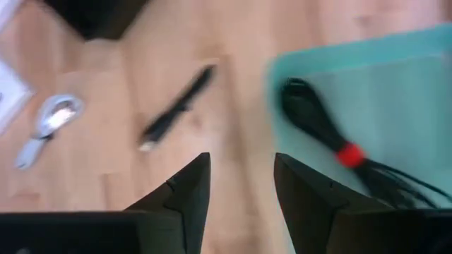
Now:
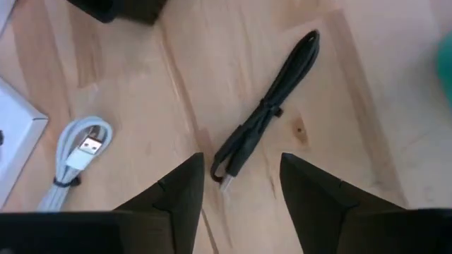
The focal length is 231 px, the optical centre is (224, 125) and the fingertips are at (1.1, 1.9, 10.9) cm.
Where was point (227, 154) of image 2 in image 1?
[155, 129]
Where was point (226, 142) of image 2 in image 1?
[155, 122]
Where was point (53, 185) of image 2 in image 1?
[33, 138]
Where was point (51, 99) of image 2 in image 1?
[40, 78]
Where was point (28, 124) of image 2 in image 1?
[19, 94]
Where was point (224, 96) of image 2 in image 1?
[158, 94]
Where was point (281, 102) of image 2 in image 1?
[190, 103]
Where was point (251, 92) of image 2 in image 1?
[174, 94]
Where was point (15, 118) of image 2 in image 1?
[10, 87]
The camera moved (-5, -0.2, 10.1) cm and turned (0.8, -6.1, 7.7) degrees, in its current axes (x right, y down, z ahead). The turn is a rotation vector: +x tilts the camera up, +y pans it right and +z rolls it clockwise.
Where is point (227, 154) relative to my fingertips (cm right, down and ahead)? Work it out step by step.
Same point in image 1: (155, 129)
Lens distortion: small
With the camera's turn undone = (155, 129) rotated by (-0.8, 6.1, -7.7) degrees = (182, 139)
Parallax in x = 182 - 227 = -45 px
Pixels from centre = 182 - 224 = -42 px
Depth = (focal length * move right - pixels from centre * move ahead) / parallax = (231 * (-5) - (-42) * 10.1) / (-45) = (-1155 - (-424.2)) / (-45) = -730.8 / (-45) = 16.2 cm
Right of the camera = (x - centre x) * depth / focal length = (227 - 224) * 16.2 / 231 = 0.2 cm
Down from the camera = (y - centre y) * depth / focal length = (154 - 125) * 16.2 / 231 = 2.0 cm
From the fingertips = (right, down, depth) - fingertips = (0.2, 2.0, 16.2) - (1.1, 1.9, 10.9) = (-0.9, 0.1, 5.3) cm
Is that point where the fingertips would close? no
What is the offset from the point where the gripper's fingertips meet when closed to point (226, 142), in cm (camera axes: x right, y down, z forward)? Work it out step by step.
Same point in image 1: (155, 122)
Lens distortion: small
With the camera's turn undone = (155, 122) rotated by (-0.8, 6.1, -7.7) degrees = (181, 133)
Parallax in x = 181 - 226 = -45 px
Pixels from centre = 181 - 224 = -43 px
Depth = (focal length * move right - pixels from centre * move ahead) / parallax = (231 * (-5) - (-43) * 10.1) / (-45) = (-1155 - (-434.3)) / (-45) = -720.7 / (-45) = 16.0 cm
Right of the camera = (x - centre x) * depth / focal length = (226 - 224) * 16.0 / 231 = 0.1 cm
Down from the camera = (y - centre y) * depth / focal length = (142 - 125) * 16.0 / 231 = 1.2 cm
From the fingertips = (right, down, depth) - fingertips = (0.1, 1.2, 16.0) - (1.1, 1.9, 10.9) = (-1.0, -0.7, 5.1) cm
Is that point where the fingertips would close? no
